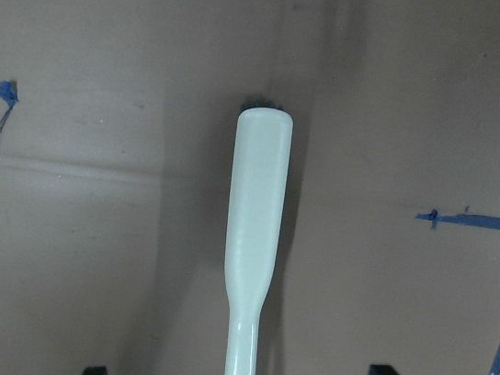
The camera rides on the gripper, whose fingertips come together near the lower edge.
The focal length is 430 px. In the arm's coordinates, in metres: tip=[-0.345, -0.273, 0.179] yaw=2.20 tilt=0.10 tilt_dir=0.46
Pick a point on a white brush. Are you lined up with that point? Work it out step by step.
White brush: pixel (264, 128)
Going straight down, the gripper lands at: (230, 253)
Error right in the picture ≈ 0.025 m
Error up in the picture ≈ 0.090 m
Picture right, in the arm's axes = (cos(yaw), sin(yaw)) = (cos(2.20), sin(2.20)) = (-0.589, 0.808)
Picture up, in the arm's axes = (-sin(yaw), cos(yaw)) = (-0.808, -0.589)
Move = error right · picture right + error up · picture up = 0.025 · (-0.589, 0.808) + 0.090 · (-0.808, -0.589) = (-0.087, -0.033) m
New position = tip + move = (-0.345, -0.273) + (-0.087, -0.033) = (-0.432, -0.306) m
Length of the move = √((-0.087)² + (-0.033)²) = 0.093 m
Lined up (within 0.02 m)? 0.093 ≥ 0.02, so no
